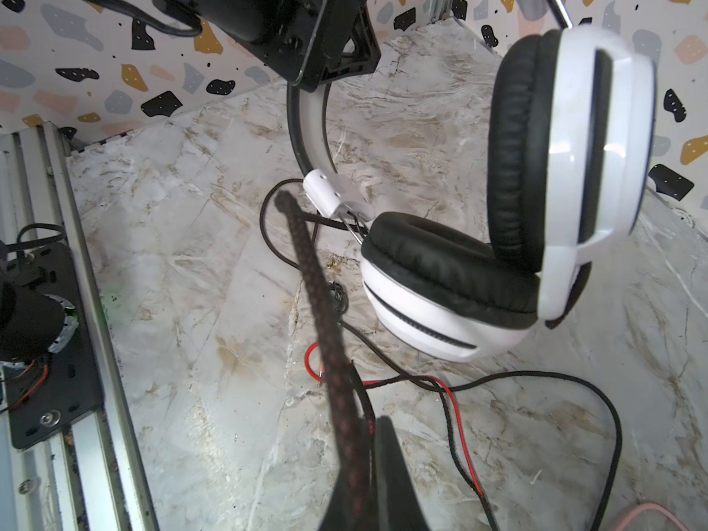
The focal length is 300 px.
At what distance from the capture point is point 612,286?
356 millimetres

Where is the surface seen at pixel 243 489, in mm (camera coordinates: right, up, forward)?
(-100, -191, 281)

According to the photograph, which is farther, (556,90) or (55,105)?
(55,105)

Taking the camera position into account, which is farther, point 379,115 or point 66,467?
point 379,115

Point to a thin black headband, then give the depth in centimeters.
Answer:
[306, 120], 21.1 centimeters

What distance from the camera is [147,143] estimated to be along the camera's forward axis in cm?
45.1

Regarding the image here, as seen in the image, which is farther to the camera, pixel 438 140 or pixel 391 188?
pixel 438 140

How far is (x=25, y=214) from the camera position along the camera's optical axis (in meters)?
0.401

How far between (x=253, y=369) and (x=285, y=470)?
0.313 ft

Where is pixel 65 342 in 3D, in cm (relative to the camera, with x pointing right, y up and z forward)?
(-29.4, -7.3, 32.5)

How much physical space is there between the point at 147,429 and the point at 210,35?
0.519 metres

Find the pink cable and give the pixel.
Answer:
(642,508)

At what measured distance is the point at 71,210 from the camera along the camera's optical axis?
40.5 cm

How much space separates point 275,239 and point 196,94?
13.26 inches

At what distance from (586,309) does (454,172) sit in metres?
0.238

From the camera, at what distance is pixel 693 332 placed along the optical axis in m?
0.331

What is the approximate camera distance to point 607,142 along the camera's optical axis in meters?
0.100

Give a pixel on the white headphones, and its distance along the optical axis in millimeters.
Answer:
[575, 160], 100 millimeters

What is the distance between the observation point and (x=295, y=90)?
201 mm

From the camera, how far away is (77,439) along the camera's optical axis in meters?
0.300
